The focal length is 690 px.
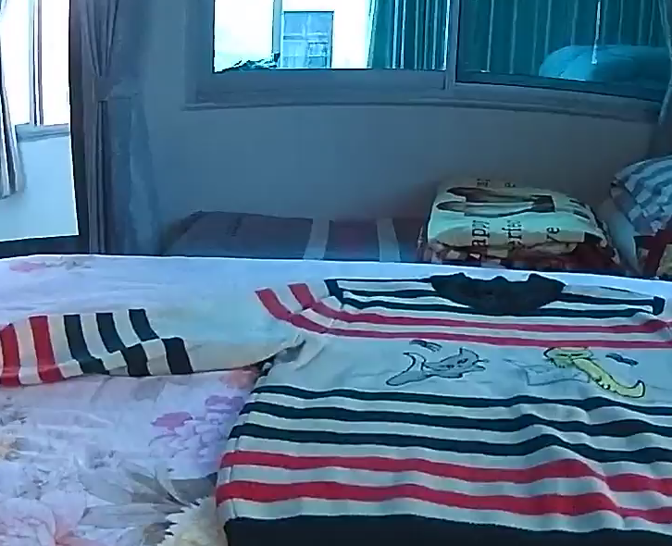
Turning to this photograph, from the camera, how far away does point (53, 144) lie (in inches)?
142.40

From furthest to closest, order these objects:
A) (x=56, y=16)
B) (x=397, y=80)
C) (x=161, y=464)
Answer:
(x=56, y=16) → (x=397, y=80) → (x=161, y=464)

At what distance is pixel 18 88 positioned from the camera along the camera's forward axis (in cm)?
368.7

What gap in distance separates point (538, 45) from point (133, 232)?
148.2 cm

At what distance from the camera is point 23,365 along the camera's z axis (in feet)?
1.96

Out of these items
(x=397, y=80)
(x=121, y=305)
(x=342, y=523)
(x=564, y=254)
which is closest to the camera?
(x=342, y=523)

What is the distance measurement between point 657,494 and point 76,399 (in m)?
0.46

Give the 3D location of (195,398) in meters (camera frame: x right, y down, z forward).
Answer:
(-0.116, 0.099, 0.548)

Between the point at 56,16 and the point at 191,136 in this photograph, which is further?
the point at 56,16

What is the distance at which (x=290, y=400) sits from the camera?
53.1 centimetres

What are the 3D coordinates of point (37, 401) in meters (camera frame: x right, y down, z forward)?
(-0.255, 0.097, 0.537)

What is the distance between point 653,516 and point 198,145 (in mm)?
2045

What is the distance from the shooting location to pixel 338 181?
2.25 meters

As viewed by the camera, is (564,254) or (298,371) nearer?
(298,371)

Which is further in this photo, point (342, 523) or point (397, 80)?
point (397, 80)

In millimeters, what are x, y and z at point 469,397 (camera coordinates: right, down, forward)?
(107, 100, 540)

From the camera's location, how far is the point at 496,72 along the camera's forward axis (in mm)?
2254

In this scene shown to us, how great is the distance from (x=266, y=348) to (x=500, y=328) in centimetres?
24.4

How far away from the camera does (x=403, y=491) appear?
0.42 meters

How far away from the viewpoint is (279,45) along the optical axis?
232.3 cm

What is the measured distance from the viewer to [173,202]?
89.56 inches

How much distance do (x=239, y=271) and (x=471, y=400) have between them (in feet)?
1.40

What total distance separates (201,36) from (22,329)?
1.78 m
